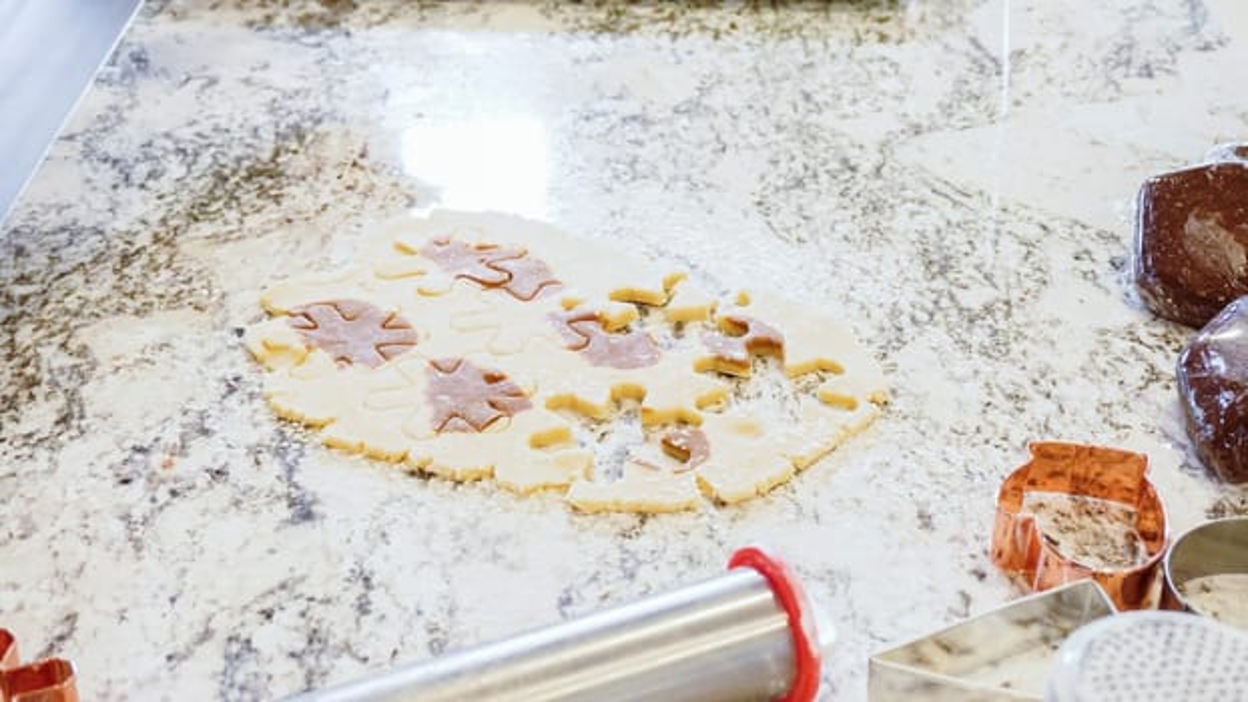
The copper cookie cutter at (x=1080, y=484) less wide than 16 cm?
yes
